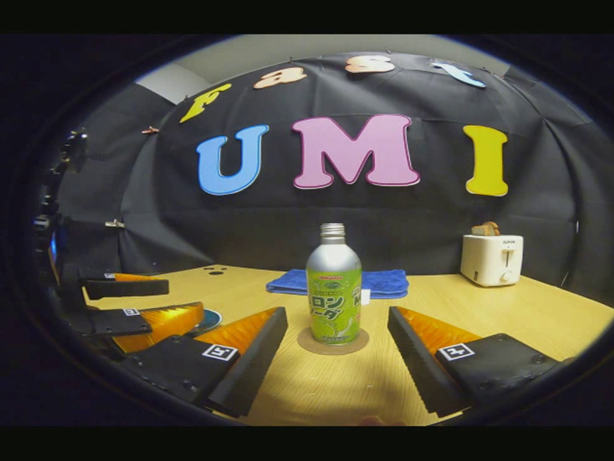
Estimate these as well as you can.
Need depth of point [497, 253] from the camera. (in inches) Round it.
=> Somewhere near 12 in.
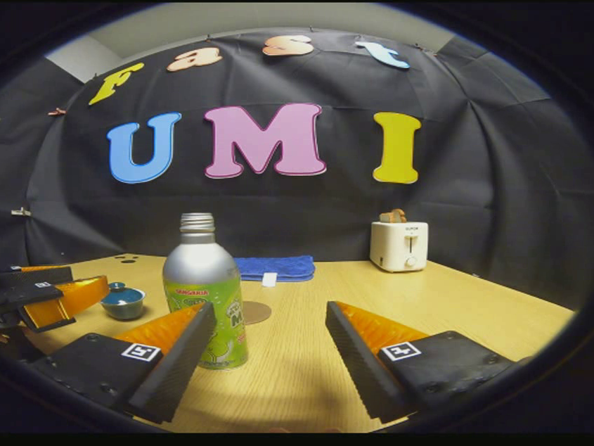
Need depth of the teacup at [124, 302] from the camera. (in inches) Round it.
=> Somewhere near 10 in.
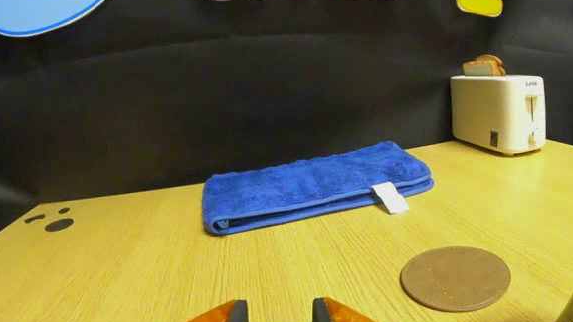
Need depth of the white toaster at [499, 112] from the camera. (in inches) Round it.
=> Somewhere near 20 in.
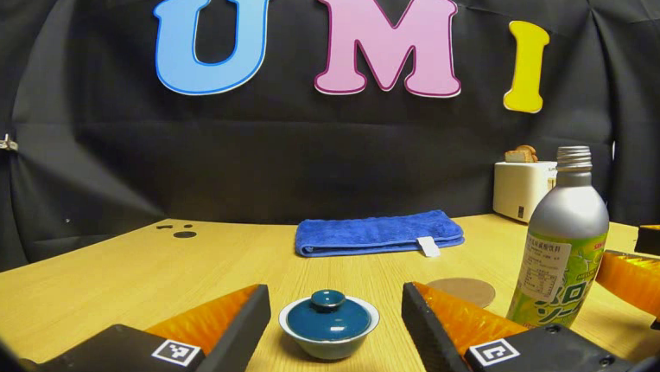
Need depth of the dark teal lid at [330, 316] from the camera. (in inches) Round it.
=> Somewhere near 8 in.
